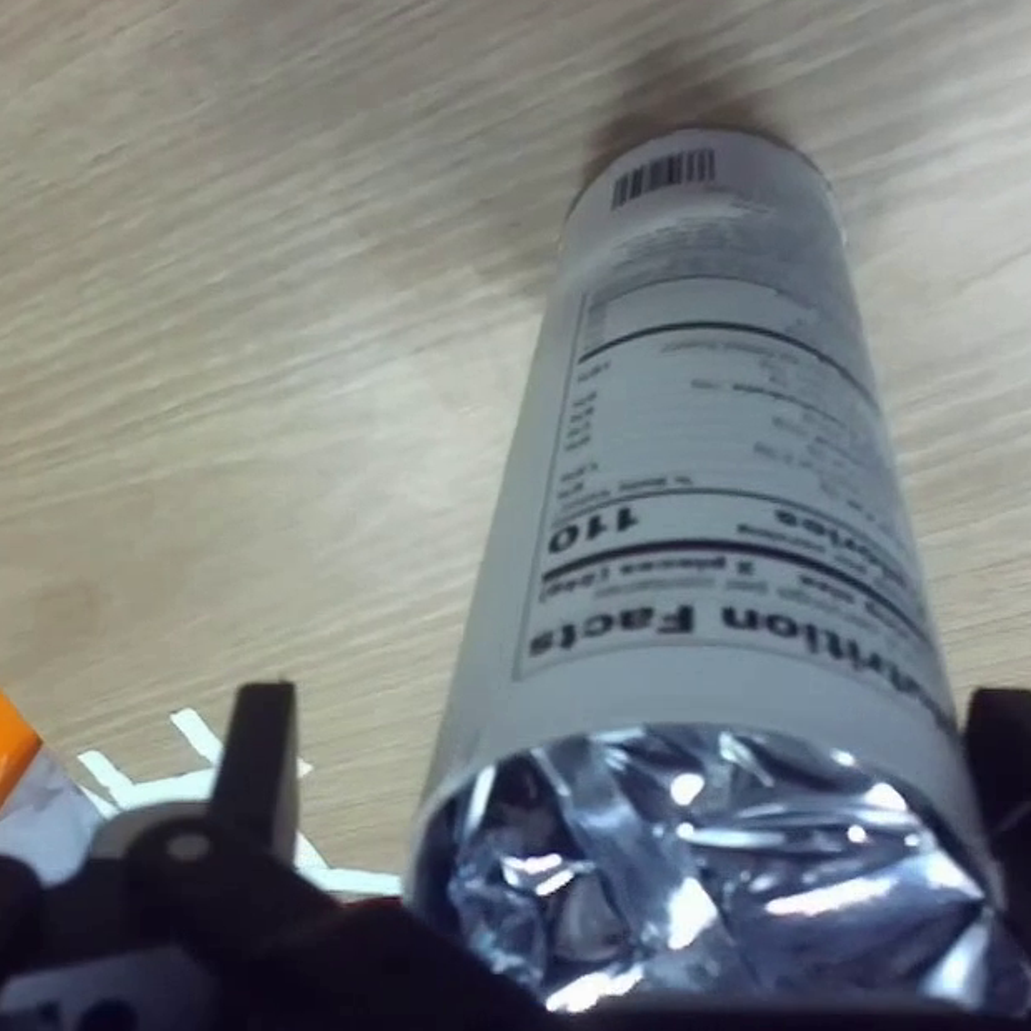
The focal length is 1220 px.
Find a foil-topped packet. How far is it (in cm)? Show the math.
Pixel: (672, 860)
Edges: (417, 867), (973, 869)
Span in pixels = sqrt((973 - 417)^2 + (869 - 867)^2) = 556 px
Real span ≈ 6.0 cm
Depth = focal length * real span / span in pixels = 1220 * 6.0 / 556 = 13.2 cm
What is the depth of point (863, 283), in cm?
28.3
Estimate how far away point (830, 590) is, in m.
0.149
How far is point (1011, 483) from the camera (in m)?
0.306
